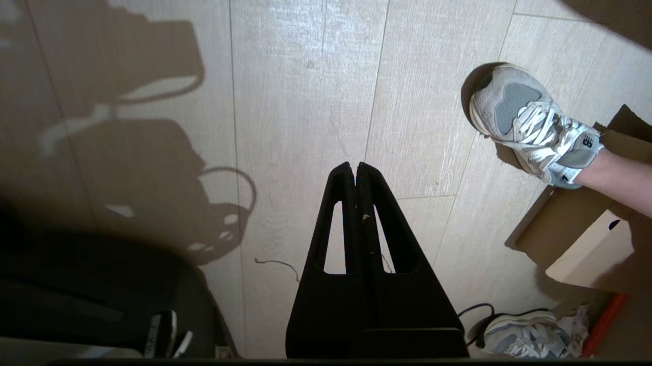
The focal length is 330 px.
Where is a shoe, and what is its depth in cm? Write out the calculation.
Position in the image: (517, 116)
Edges: (480, 83), (582, 168)
Span in the image = √((582 - 480)² + (168 - 83)²) = 133 px
Real span ≈ 21.0 cm
Distance = focal length × real span / span in the image = 330 × 21.0 / 133 = 52.1 cm
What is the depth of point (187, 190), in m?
0.487
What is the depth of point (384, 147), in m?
0.554
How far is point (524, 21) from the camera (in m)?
0.511
